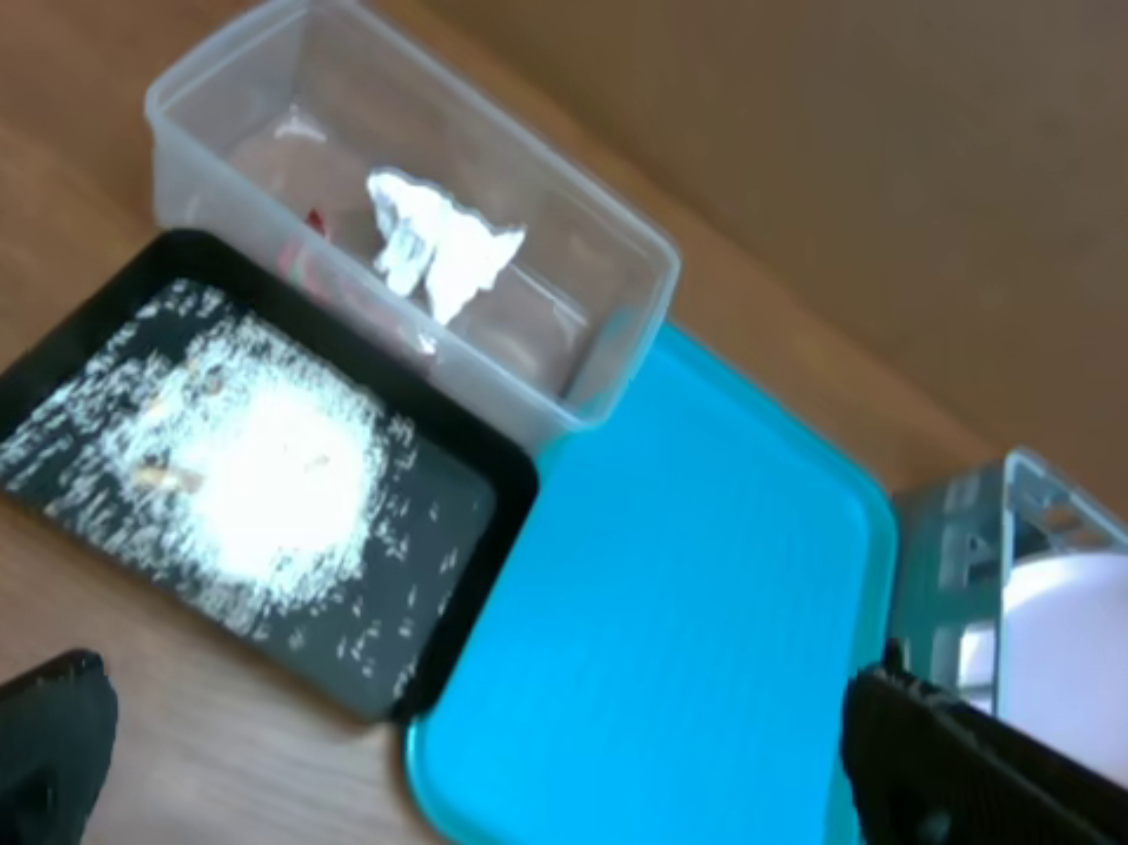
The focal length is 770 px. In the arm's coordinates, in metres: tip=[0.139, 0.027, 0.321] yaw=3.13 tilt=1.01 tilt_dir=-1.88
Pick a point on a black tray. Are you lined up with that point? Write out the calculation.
Black tray: pixel (425, 587)
Going straight down, the gripper lands at: (178, 786)
Gap right in the image: about 0.120 m
Gap up in the image: about 0.113 m
Image right, in the arm's axes = (cos(yaw), sin(yaw)) = (cos(3.13), sin(3.13)) = (-1.000, 0.012)
Image up, in the arm's axes = (-sin(yaw), cos(yaw)) = (-0.012, -1.000)
Move = gap right * image right + gap up * image up = 0.120 * (-1.000, 0.012) + 0.113 * (-0.012, -1.000) = (-0.121, -0.112) m
New position = tip + move = (0.139, 0.027) + (-0.121, -0.112) = (0.018, -0.085) m
Length of the move = sqrt((-0.121)^2 + (-0.112)^2) = 0.165 m
Lined up (within 0.02 m)? 0.165 >= 0.02, so no
